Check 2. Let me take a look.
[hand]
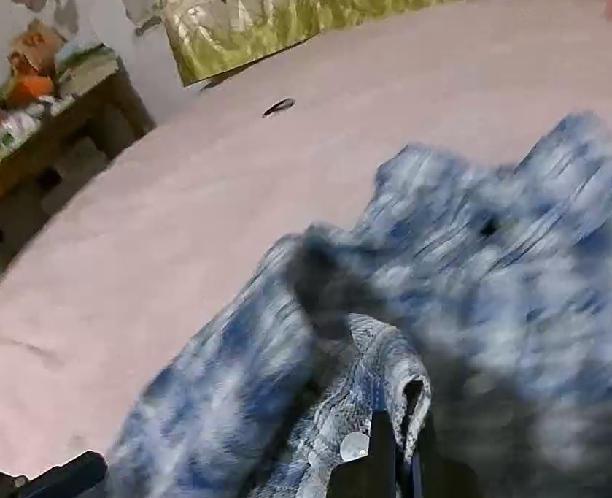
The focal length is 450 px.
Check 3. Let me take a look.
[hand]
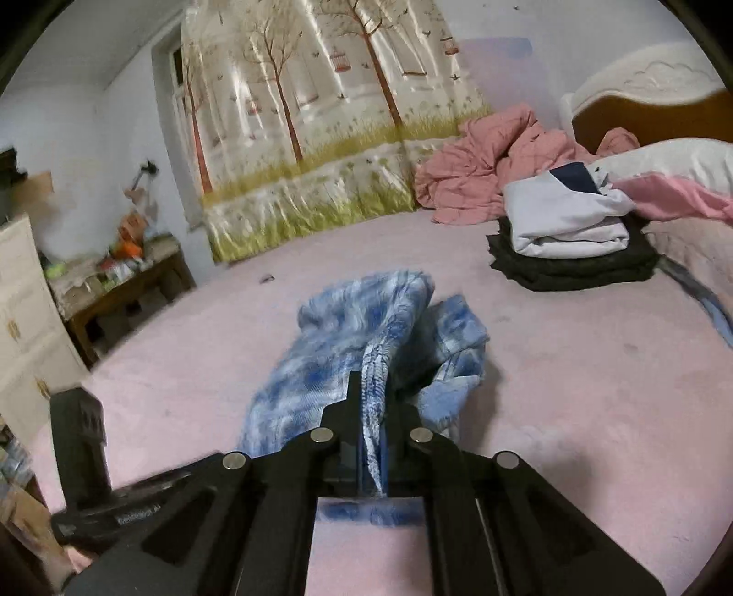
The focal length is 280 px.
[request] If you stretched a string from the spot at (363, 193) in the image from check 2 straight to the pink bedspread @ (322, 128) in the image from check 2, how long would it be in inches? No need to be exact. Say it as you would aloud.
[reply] eight inches
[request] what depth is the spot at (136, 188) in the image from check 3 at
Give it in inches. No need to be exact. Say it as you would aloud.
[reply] fifty-one inches
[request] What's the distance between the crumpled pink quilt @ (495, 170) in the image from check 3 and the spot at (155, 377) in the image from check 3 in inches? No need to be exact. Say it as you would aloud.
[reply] forty-five inches
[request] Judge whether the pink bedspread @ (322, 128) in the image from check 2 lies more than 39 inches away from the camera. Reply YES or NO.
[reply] NO
